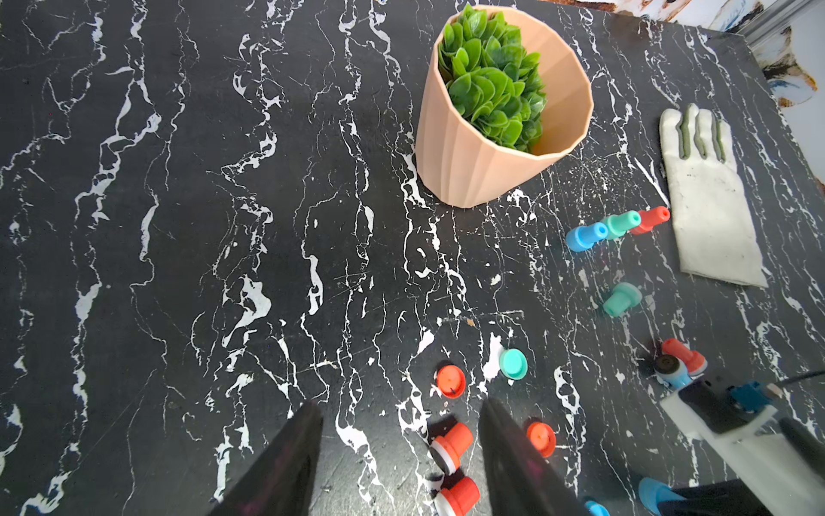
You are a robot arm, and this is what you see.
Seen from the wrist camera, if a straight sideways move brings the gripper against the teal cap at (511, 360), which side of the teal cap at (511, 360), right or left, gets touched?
left

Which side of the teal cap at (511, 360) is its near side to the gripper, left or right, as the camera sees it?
left

